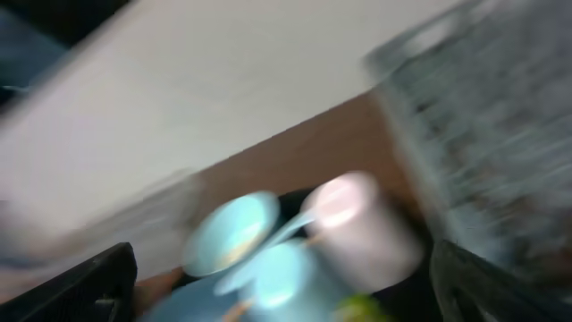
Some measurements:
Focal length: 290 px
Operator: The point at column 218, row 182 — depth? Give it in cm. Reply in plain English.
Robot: The point at column 218, row 182 sits 63 centimeters from the camera.
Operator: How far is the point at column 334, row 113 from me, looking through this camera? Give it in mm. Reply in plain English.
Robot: From where the picture was taken, the point at column 334, row 113 is about 579 millimeters away.
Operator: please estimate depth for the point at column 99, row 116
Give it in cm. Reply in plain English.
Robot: The z-distance from the camera to the point at column 99, row 116 is 69 centimeters.
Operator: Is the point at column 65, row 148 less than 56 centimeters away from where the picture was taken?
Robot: No.
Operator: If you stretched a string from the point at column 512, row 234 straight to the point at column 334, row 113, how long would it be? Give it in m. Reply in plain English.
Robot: Going straight from the point at column 512, row 234 to the point at column 334, row 113 covers 0.40 meters.
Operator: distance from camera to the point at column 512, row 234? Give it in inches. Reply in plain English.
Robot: The point at column 512, row 234 is at a depth of 8 inches.
